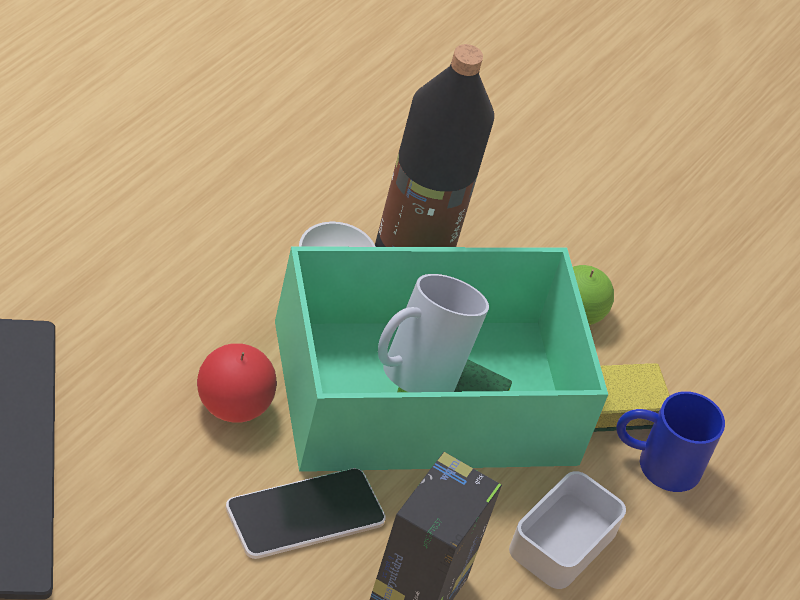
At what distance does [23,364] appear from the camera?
2.245 meters

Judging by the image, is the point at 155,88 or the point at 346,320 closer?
the point at 346,320

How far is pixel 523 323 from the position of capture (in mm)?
2423

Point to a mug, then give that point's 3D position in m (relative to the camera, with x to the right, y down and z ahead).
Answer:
(677, 439), at (0.284, 0.143, 2.250)

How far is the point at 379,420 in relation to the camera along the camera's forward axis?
2.191 meters

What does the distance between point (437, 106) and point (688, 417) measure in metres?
0.422

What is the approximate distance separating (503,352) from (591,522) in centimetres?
23.2

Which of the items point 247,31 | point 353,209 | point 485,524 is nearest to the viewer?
point 485,524

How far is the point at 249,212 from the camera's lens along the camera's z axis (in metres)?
2.461

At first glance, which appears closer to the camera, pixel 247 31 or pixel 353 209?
pixel 353 209

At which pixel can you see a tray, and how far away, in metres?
(567, 529), 2.246 metres

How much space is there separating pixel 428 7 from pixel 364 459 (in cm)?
74.0

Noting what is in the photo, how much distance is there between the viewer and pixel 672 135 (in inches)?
105.39

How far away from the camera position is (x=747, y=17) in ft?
9.367

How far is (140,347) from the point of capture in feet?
7.558

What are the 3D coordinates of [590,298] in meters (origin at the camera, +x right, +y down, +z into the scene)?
(0.208, -0.002, 2.396)

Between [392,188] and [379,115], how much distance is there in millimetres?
261

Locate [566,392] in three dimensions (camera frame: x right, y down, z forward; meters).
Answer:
(0.167, 0.093, 2.211)

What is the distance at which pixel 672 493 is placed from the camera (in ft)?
7.567
